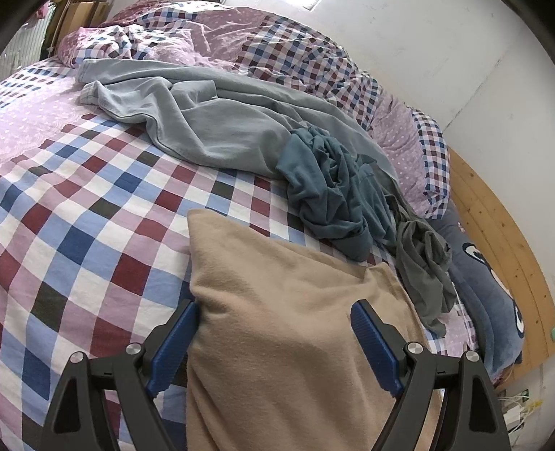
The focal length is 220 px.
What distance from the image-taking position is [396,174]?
602mm

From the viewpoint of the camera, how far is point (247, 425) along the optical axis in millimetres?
72

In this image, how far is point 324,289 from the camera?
18.3 centimetres

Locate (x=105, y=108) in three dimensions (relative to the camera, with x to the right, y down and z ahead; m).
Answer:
(-0.258, -0.186, 0.228)

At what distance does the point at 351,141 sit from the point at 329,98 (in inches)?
8.71

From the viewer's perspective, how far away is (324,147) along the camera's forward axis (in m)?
0.35

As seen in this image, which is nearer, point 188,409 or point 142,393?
point 142,393

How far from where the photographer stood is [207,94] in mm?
357

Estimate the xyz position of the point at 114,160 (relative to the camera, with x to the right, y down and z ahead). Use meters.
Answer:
(-0.177, -0.075, 0.188)

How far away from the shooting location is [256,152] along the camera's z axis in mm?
290

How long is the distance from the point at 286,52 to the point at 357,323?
30.05 inches

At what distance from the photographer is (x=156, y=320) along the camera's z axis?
11.6 cm

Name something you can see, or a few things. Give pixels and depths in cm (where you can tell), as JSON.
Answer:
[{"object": "pale blue-grey garment", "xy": [213, 123], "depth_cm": 28.6}, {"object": "beige garment", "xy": [278, 317], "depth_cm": 10.6}, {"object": "crumpled teal garment", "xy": [328, 187], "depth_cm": 30.4}, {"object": "checked bedspread", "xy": [79, 224]}]

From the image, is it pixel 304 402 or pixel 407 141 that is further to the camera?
pixel 407 141

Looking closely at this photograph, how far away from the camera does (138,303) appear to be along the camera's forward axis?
0.12 m

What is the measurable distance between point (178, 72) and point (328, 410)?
532mm

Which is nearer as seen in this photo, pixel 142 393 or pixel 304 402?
pixel 142 393

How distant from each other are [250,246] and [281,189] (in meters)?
0.17
